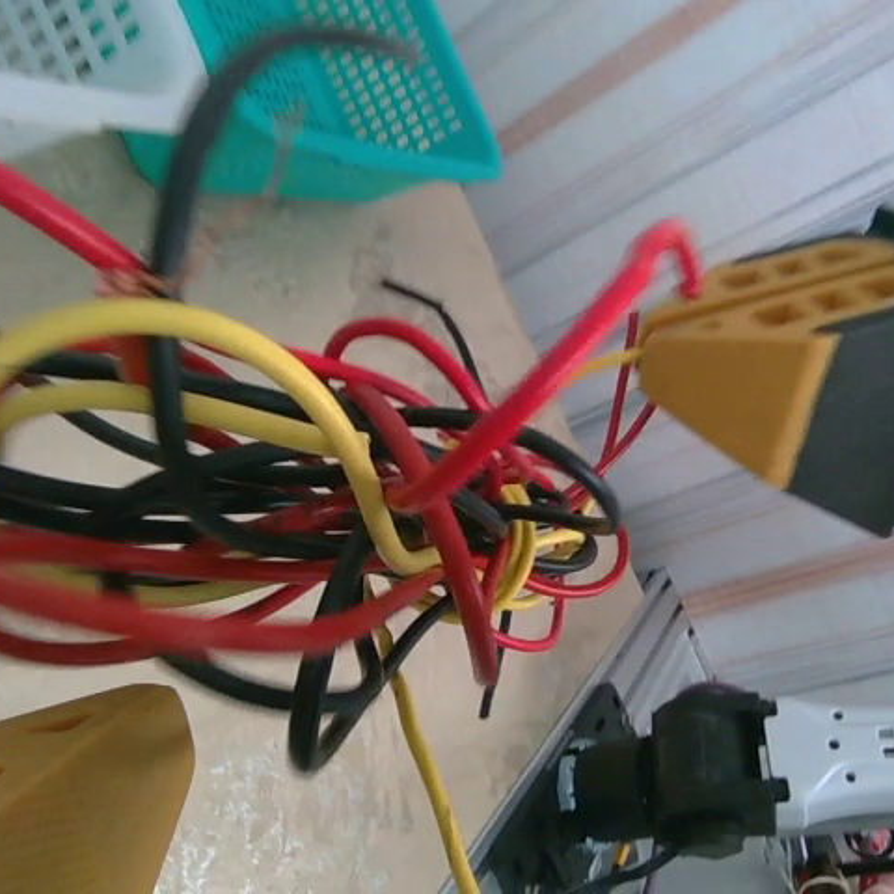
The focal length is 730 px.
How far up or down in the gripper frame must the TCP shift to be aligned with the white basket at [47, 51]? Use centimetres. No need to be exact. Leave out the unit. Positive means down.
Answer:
-9
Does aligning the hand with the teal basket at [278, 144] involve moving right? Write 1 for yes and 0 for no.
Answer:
0
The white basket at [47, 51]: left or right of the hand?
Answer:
left
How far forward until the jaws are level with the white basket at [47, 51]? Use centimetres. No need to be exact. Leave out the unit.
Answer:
27
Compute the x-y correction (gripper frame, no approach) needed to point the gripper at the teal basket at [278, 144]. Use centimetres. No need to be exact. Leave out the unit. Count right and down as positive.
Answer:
(-12, -5)
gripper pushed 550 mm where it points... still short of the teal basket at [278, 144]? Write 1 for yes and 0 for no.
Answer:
0
